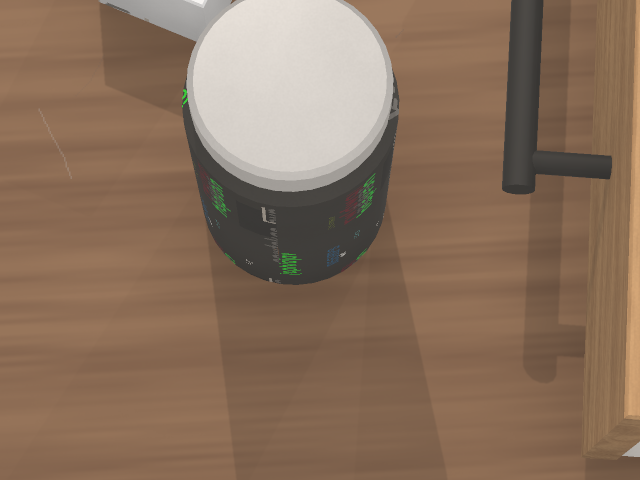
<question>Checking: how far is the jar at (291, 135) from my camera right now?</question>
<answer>The camera depth at the jar at (291, 135) is 48.4 cm.</answer>
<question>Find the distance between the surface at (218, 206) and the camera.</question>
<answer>Looking through the camera, the surface at (218, 206) is about 53.3 cm away.</answer>
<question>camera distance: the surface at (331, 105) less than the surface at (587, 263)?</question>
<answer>yes</answer>
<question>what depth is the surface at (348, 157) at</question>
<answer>The surface at (348, 157) appears at a camera distance of 48.3 cm.</answer>
